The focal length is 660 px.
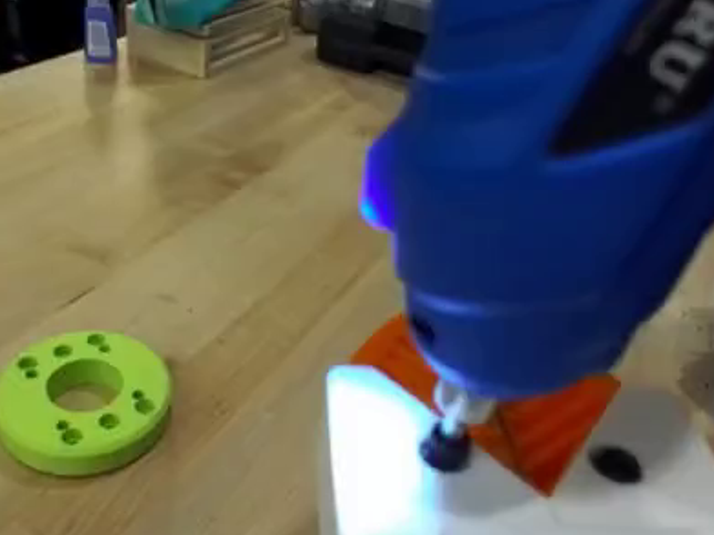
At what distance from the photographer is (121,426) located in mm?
319

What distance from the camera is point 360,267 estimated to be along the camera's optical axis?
506 millimetres

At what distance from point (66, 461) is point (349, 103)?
553 mm

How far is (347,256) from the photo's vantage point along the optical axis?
0.514m

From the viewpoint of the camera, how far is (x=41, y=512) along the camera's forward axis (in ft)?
0.966

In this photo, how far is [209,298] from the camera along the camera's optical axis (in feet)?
1.451

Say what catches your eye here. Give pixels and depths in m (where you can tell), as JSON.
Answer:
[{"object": "orange wedge", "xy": [519, 420]}, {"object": "lime-green disc", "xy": [83, 400], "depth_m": 0.348}, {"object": "dark screw", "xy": [446, 450]}]

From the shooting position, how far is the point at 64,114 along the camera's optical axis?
62.3 centimetres

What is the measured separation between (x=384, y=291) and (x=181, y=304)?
14.7cm

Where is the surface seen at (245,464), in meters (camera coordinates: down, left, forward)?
(0.103, 0.058, 0.340)

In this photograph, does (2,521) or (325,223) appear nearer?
(2,521)

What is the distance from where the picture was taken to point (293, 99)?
2.446 ft

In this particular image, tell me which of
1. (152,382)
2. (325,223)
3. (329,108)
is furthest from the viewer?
(329,108)

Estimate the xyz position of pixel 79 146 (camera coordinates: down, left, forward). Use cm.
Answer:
(-10.8, 24.7, 57.6)

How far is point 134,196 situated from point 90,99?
0.194 meters

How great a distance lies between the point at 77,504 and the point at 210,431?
78 millimetres

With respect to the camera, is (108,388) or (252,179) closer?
(108,388)

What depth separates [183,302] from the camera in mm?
434
